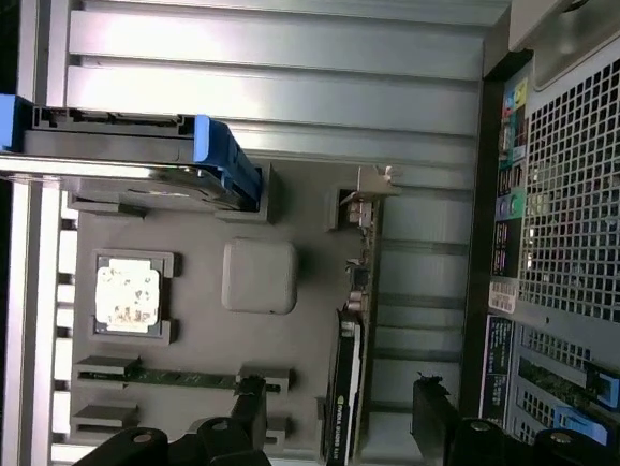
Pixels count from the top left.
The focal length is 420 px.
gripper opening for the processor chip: 4.4 cm
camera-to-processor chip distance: 28.7 cm
